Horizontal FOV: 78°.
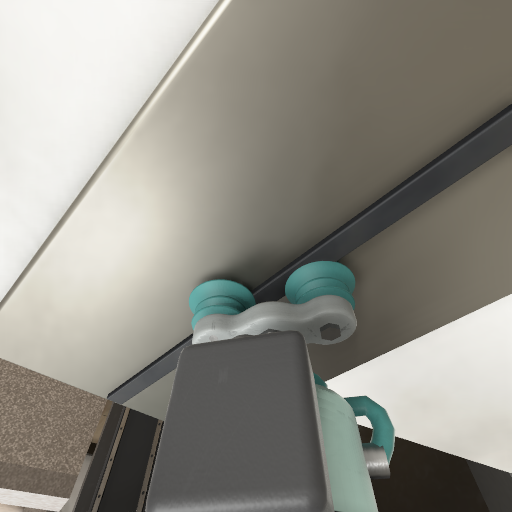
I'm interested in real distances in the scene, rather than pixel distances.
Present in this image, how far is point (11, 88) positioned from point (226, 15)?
90 mm

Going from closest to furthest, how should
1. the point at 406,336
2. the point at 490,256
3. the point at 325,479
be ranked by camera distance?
1. the point at 325,479
2. the point at 490,256
3. the point at 406,336

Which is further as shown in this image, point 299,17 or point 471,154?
point 471,154

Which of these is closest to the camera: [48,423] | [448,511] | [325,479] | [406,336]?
[325,479]

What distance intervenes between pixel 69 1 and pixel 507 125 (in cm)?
14.9

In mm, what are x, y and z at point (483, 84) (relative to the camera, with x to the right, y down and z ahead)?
(71, -54, 98)

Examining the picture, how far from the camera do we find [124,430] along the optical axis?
675 millimetres

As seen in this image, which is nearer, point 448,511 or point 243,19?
point 243,19

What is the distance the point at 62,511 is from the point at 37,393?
1.467 meters

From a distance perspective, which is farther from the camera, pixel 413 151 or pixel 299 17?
pixel 413 151

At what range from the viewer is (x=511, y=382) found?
244 mm

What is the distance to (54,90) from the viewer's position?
119 millimetres

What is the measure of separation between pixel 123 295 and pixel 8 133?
83mm

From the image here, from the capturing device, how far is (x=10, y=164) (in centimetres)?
13.7

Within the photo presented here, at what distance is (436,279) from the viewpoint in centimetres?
15.0

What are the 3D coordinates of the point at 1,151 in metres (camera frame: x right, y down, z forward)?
(-0.108, -0.045, 0.133)

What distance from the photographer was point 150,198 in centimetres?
12.2

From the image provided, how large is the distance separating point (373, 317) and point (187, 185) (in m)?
0.117

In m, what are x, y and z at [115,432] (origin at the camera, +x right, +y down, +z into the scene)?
(-0.304, 0.381, 0.676)

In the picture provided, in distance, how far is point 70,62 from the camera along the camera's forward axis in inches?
4.45

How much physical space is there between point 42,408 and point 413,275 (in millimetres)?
1769

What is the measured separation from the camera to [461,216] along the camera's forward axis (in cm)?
12.8

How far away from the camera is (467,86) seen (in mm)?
99
